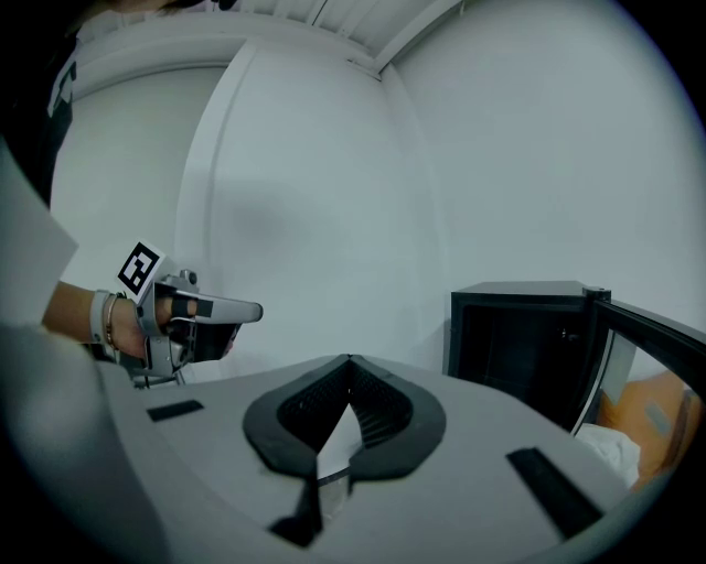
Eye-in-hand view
**Looking at this photo, what's the depth of pixel (394, 273)? Round it.**
31in

**In terms of depth, which comes first from the camera: pixel (403, 136) or pixel (254, 133)?**
pixel (254, 133)

**How far apart, point to point, are pixel (394, 273) and pixel (394, 188)? Round it.**
18in

